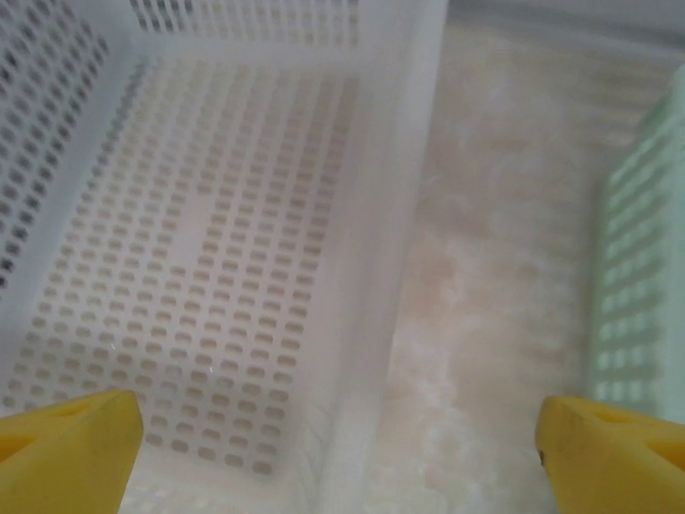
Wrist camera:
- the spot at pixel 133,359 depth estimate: 0.25 metres
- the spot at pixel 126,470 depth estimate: 0.09 metres
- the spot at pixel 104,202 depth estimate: 0.29 metres
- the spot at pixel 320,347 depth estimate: 0.24 metres
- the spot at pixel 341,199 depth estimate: 0.26 metres
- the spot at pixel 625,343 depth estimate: 0.20 metres
